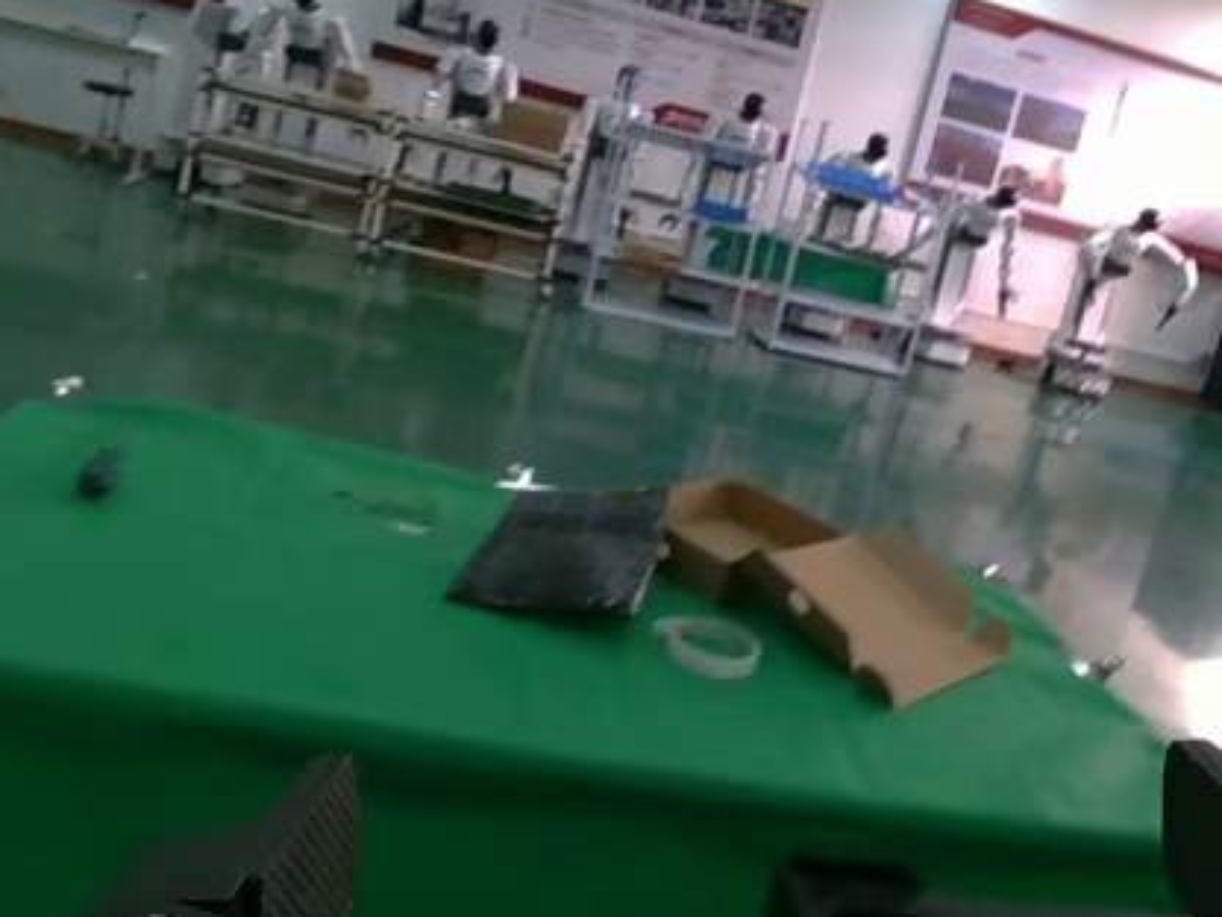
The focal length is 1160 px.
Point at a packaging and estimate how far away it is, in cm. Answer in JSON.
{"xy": [862, 595], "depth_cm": 120.4}
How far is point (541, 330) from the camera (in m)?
6.205
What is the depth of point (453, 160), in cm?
745.1
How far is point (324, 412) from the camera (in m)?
4.029
